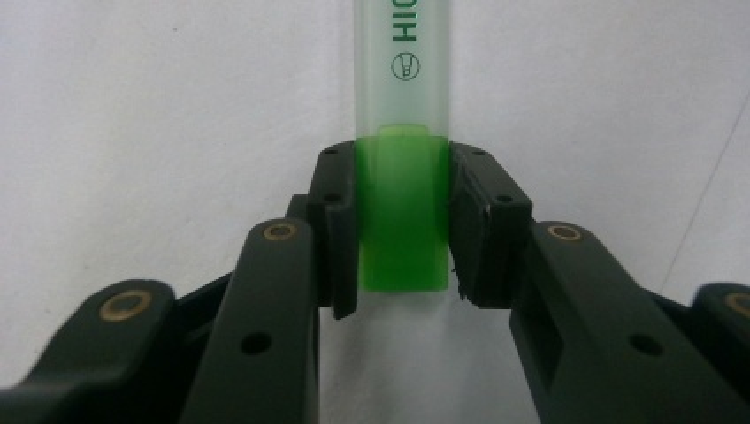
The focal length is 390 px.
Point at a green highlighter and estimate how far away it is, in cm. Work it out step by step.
Pixel: (402, 25)
Edge pixels: (356, 145), (446, 145)
Apparent size = 446 - 356 = 90 px
Real size: about 2.2 cm
Distance = focal length * real size / apparent size = 390 * 2.2 / 90 = 9.5 cm
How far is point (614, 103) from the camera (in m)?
0.107
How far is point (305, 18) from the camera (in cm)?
10.9
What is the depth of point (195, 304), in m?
0.070
